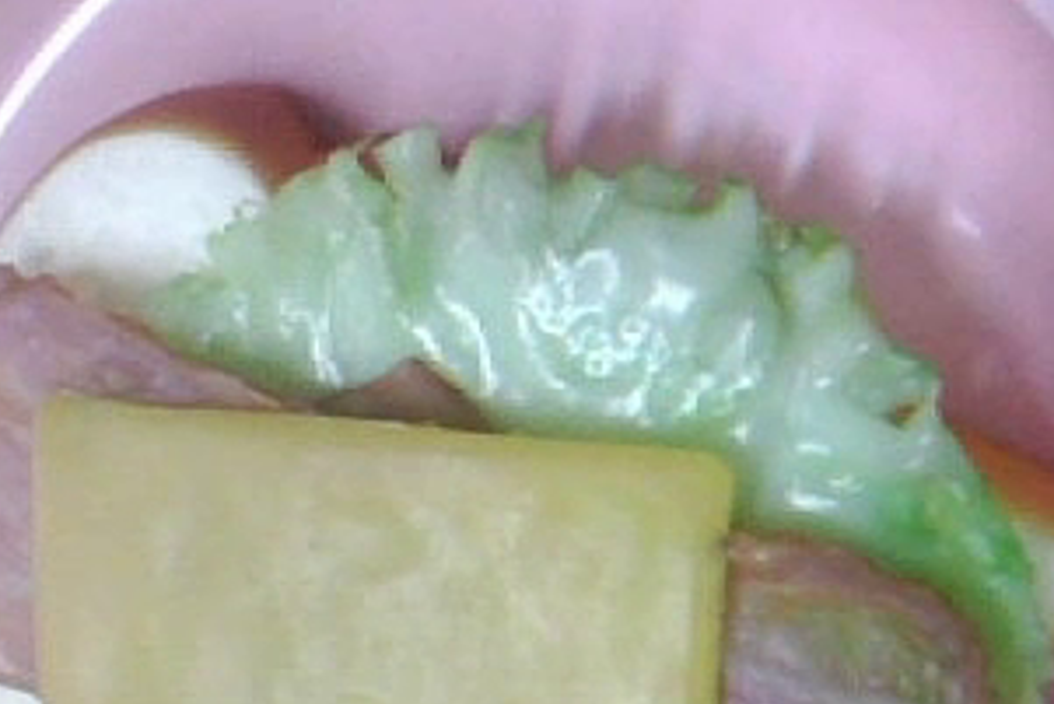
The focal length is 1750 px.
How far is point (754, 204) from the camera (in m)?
0.181
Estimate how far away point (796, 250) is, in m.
0.181
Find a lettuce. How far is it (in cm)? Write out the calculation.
Position in the image: (600, 306)
Edge pixels: (298, 175), (1032, 585)
Apparent span = √((1032 - 298)² + (585 - 175)²) = 841 px
Real span ≈ 9.0 cm
Depth = focal length · real span / apparent span = 1750 · 9.0 / 841 = 18.7 cm
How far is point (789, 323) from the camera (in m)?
0.180
